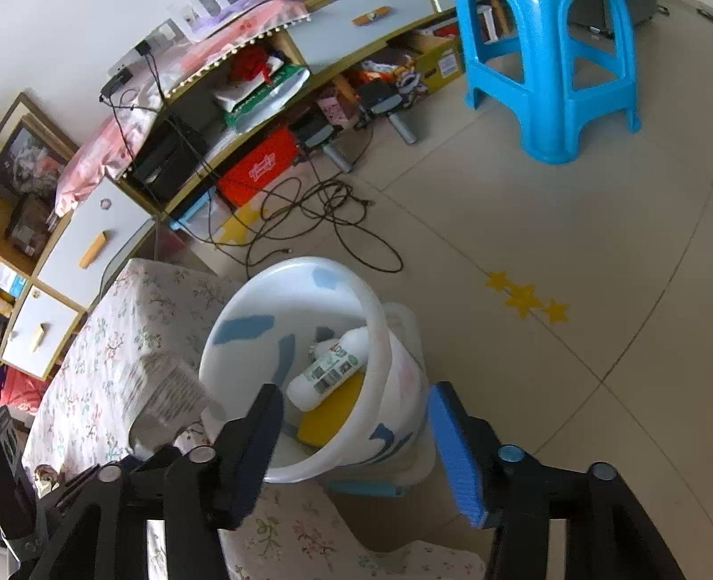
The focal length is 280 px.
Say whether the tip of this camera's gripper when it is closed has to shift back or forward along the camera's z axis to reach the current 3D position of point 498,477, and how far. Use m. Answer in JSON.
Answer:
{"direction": "back", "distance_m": 0.070}

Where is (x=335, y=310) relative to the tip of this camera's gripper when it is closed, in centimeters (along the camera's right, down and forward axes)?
(-1.6, -2.0, 19.7)

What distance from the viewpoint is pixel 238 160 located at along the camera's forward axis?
2.500ft

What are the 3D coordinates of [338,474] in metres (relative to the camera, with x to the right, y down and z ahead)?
(-0.013, 0.209, 0.311)

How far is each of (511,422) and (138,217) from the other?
89.6cm

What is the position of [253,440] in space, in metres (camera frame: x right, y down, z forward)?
(-0.027, 0.041, 0.075)

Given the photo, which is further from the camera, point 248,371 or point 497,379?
point 497,379

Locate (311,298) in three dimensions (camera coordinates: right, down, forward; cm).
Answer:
(-4.0, 0.4, 32.3)

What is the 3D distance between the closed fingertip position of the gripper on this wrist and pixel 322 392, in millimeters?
186

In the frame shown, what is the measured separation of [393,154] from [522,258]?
425mm

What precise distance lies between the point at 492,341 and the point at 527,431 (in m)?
0.152

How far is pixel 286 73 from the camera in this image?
61.5 cm

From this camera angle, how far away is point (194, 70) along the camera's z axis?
49.3cm

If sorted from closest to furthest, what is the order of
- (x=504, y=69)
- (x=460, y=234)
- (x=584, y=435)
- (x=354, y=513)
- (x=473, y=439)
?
1. (x=473, y=439)
2. (x=584, y=435)
3. (x=354, y=513)
4. (x=460, y=234)
5. (x=504, y=69)

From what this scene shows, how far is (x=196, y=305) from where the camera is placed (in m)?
0.390

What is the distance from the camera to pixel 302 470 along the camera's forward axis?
0.187 m

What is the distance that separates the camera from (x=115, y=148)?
19.30 inches

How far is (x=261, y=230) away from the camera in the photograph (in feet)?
2.530

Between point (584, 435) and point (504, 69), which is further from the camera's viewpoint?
point (504, 69)

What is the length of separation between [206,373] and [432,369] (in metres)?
0.327

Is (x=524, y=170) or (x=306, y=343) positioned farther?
(x=524, y=170)

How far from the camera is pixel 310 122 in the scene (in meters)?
0.727

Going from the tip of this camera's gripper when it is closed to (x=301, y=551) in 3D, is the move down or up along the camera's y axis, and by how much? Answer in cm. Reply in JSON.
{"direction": "down", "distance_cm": 17.1}

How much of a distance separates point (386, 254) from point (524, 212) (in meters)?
0.288

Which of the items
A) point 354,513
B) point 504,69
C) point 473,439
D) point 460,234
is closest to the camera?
point 473,439

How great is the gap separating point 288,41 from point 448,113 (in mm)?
487

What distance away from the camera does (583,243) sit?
1.375 feet
